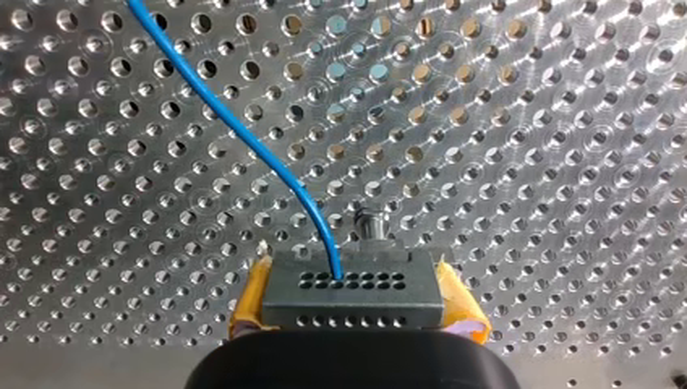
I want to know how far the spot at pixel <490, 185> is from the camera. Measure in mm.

Looks like 256 millimetres.

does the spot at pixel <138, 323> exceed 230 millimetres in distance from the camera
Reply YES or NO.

YES

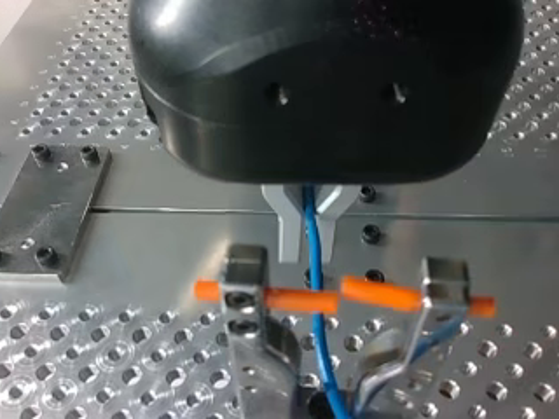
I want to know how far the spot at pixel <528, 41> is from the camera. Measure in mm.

Looks like 415 millimetres.

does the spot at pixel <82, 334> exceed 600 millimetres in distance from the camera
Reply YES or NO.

NO

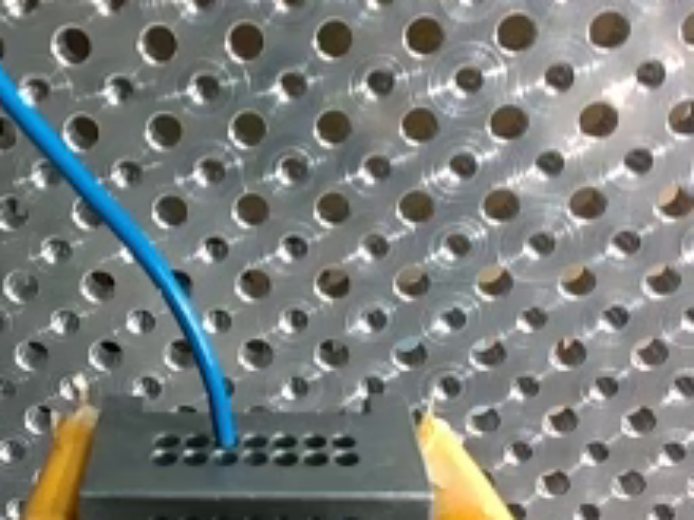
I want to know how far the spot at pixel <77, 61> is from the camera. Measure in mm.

Looks like 220 millimetres.

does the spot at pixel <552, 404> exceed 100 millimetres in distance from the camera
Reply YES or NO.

YES

